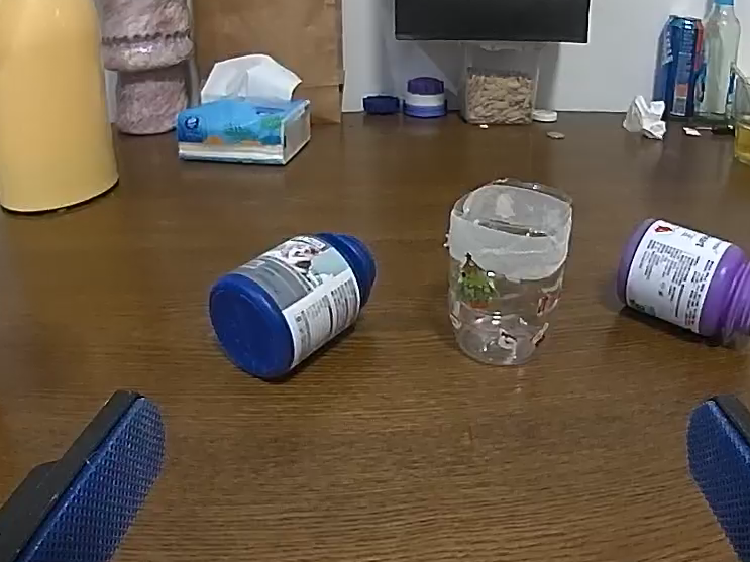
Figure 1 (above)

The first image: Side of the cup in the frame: right.
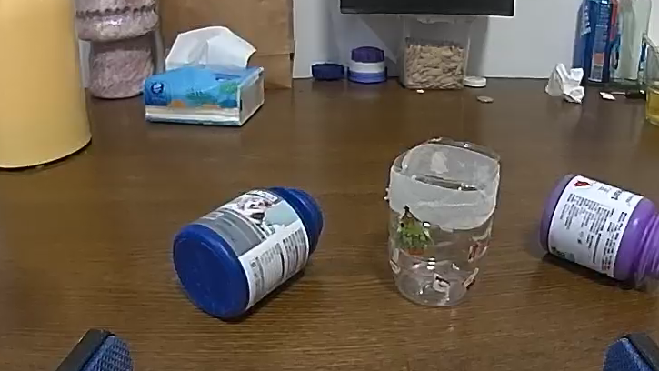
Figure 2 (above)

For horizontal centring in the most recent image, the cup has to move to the left.
